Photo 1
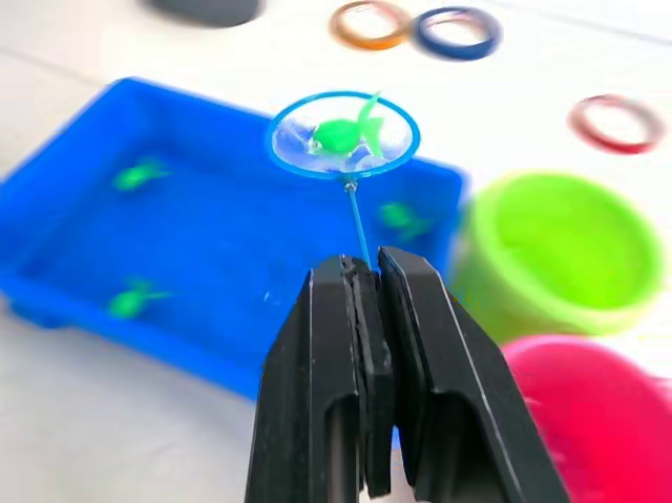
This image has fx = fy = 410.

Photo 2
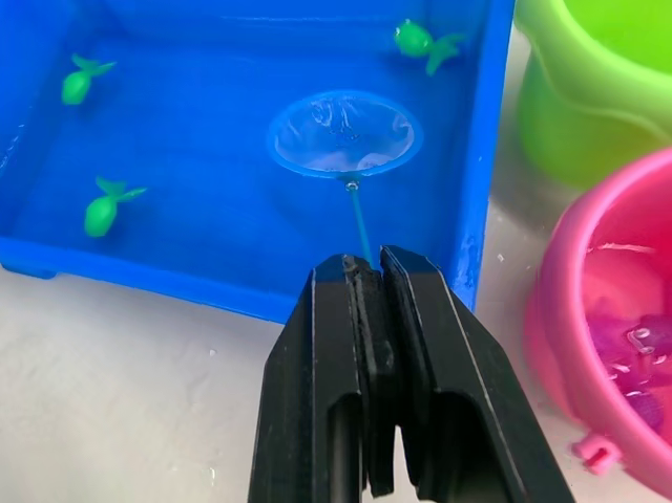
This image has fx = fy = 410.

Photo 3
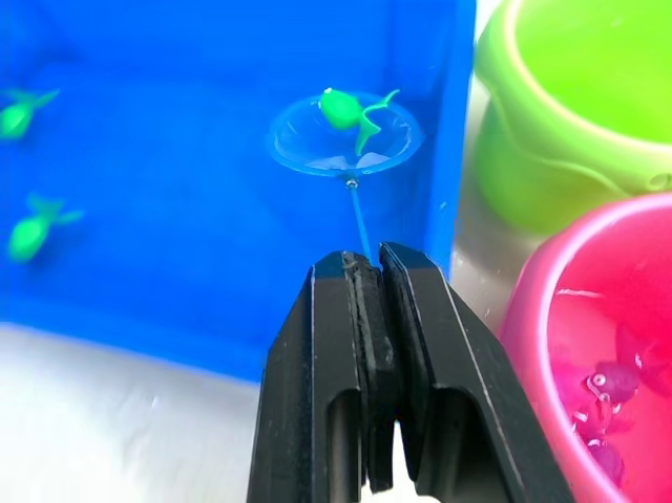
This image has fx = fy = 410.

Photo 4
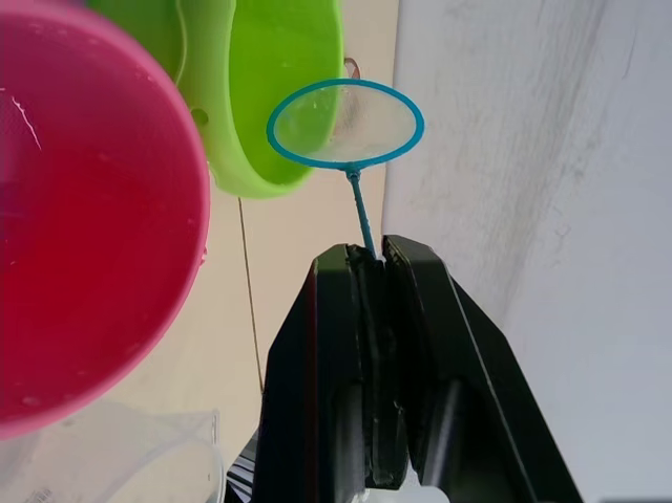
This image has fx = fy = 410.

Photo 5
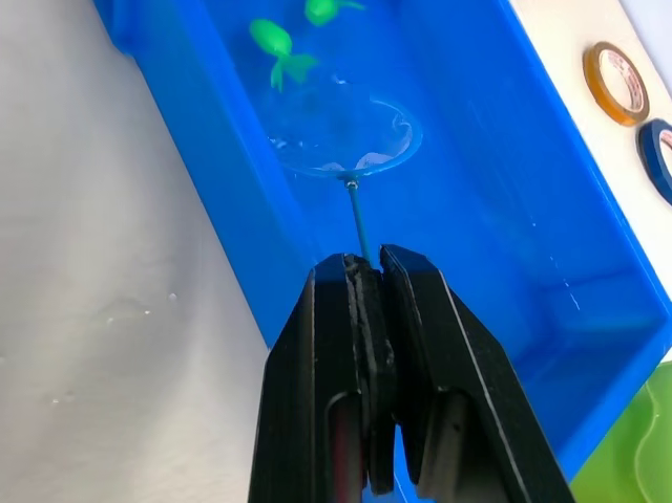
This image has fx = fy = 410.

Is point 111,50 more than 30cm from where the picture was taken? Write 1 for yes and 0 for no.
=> 0
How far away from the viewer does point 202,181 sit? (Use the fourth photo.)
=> About 14.8cm
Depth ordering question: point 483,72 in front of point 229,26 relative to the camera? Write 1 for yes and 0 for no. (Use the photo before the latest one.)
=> 0
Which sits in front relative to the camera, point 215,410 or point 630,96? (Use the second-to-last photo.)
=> Point 215,410
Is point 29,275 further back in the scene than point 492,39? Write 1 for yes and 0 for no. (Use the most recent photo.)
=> 0
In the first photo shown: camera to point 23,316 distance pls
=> About 27.3cm
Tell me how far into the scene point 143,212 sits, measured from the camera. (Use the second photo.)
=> About 24.3cm
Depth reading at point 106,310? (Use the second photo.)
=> About 24.1cm
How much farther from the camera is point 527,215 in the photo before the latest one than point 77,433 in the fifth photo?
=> 48.0cm
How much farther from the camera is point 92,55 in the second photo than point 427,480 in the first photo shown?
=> 22.2cm
